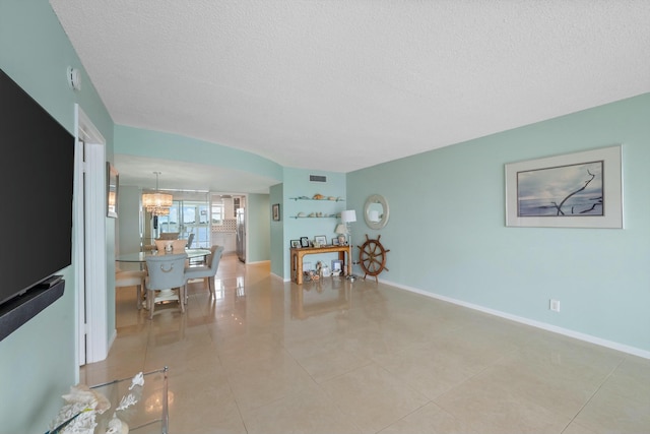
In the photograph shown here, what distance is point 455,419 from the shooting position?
1.64 meters

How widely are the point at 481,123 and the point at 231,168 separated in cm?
350

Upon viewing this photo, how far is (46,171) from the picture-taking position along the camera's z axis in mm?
1036

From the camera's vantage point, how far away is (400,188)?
473 cm

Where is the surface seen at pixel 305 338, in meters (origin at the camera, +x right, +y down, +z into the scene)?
(-0.21, 1.32, 2.75)

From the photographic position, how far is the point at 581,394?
6.14 feet

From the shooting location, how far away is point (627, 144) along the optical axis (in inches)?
95.7

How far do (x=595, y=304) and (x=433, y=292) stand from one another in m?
1.88

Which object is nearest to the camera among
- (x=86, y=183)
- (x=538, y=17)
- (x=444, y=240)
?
(x=538, y=17)

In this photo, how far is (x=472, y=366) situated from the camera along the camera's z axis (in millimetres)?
2215

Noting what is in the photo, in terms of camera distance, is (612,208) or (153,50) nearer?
(153,50)

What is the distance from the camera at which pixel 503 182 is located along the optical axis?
10.9ft

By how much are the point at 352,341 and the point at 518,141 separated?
311 centimetres

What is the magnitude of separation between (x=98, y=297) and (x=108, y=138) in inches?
63.5

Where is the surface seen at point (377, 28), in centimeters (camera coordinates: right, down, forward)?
(31, -113, 152)

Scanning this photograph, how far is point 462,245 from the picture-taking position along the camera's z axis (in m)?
3.77

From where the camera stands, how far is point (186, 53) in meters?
1.74

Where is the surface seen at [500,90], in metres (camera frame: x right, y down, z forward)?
(1.56, -1.12, 2.27)

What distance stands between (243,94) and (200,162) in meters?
1.70

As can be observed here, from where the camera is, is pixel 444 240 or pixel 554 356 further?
pixel 444 240

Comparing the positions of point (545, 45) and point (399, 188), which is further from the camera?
point (399, 188)

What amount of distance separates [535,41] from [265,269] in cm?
627

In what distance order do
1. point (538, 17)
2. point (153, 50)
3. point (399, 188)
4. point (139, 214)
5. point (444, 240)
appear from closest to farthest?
point (538, 17)
point (153, 50)
point (444, 240)
point (399, 188)
point (139, 214)
